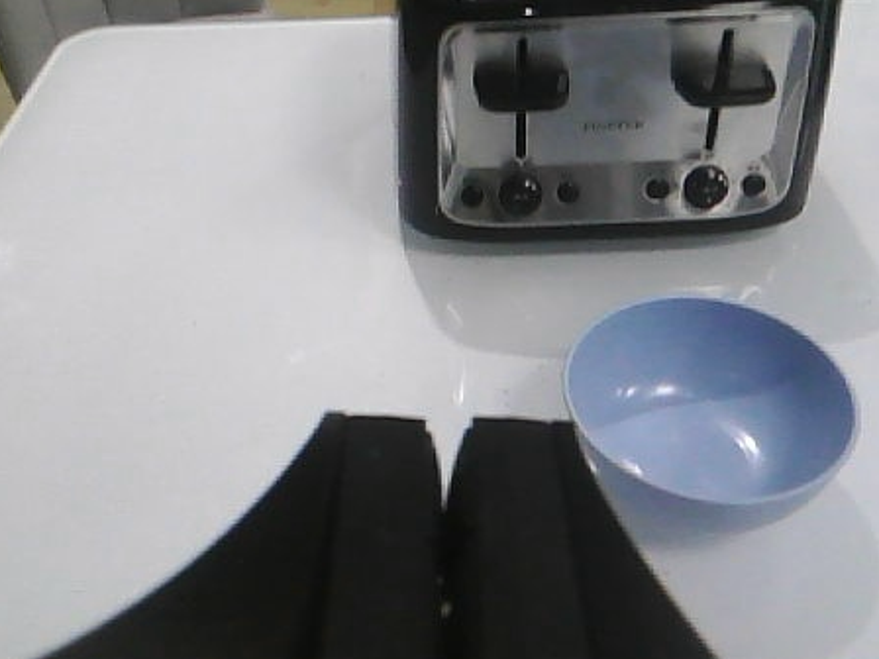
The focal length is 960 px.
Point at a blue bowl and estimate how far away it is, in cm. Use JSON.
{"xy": [707, 399], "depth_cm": 51.4}
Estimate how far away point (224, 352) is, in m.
0.570
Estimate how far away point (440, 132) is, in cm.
57.8
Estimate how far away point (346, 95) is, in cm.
80.9
